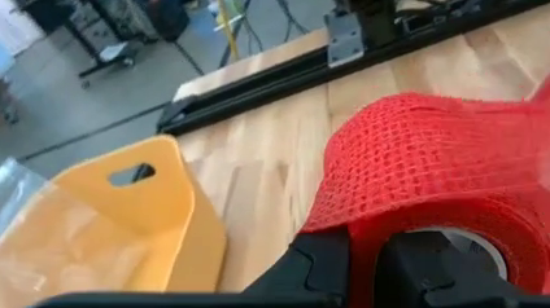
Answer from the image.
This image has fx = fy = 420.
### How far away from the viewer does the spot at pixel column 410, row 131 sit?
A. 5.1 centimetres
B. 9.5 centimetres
B

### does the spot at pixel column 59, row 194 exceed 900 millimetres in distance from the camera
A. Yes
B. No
B

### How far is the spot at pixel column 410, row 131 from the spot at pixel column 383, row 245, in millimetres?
30 millimetres

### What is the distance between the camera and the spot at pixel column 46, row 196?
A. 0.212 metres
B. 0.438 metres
B

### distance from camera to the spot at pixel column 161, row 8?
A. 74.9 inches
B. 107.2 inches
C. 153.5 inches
C

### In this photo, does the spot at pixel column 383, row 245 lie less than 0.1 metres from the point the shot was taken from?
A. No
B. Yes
B

